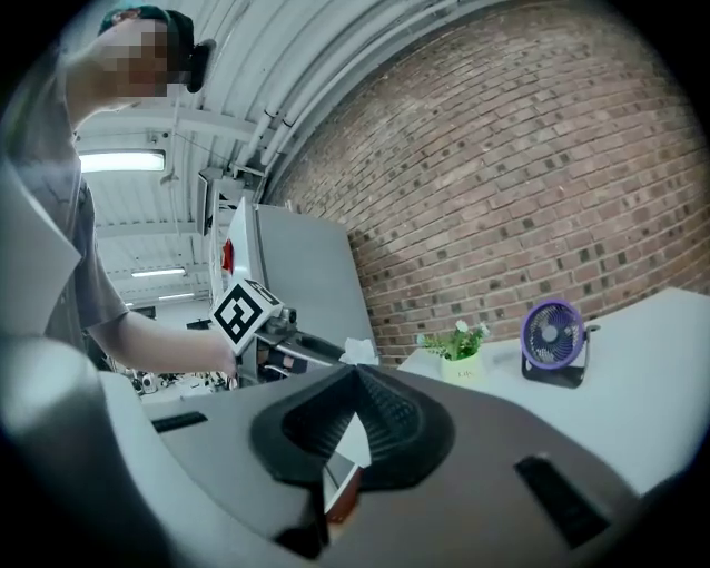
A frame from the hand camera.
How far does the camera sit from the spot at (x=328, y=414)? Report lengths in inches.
Its depth is about 3.1 inches.
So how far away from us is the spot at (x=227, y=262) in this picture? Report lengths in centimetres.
It's roughly 63.1 centimetres from the lens.
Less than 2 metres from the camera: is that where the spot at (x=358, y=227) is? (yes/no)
yes
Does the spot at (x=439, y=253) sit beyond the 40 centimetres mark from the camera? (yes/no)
yes
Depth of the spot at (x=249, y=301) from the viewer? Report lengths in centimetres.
That's 16.7 centimetres.
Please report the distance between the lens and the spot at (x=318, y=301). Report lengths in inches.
That's 25.7 inches.
